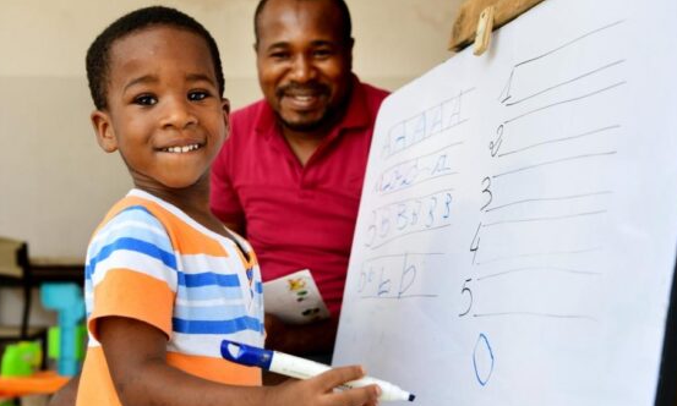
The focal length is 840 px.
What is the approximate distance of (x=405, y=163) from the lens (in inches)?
57.3

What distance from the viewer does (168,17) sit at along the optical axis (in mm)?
1065

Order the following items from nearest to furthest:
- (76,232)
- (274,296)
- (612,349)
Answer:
1. (612,349)
2. (274,296)
3. (76,232)

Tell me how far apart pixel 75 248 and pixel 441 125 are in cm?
414

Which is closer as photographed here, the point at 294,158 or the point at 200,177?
the point at 200,177

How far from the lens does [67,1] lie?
5088 mm

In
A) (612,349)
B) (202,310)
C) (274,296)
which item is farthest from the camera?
(274,296)

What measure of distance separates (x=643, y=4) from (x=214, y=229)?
59cm

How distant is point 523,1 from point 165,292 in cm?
58

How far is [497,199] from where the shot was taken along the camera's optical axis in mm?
1047

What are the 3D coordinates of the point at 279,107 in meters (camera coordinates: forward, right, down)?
(1.91, -0.13, -0.22)

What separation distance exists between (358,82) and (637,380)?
4.52 feet

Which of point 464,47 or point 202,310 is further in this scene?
point 464,47

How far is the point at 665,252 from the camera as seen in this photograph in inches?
28.2

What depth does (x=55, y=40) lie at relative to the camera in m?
5.11

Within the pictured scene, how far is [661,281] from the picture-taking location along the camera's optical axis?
72cm

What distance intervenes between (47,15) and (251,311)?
4.53 metres

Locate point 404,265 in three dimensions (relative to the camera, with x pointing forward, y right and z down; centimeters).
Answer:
(133, 10, 10)

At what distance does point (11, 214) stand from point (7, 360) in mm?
1929

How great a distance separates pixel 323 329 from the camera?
1770mm

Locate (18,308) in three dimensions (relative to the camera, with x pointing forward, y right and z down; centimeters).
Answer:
(506, -192, 64)

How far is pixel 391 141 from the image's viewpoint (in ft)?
5.13
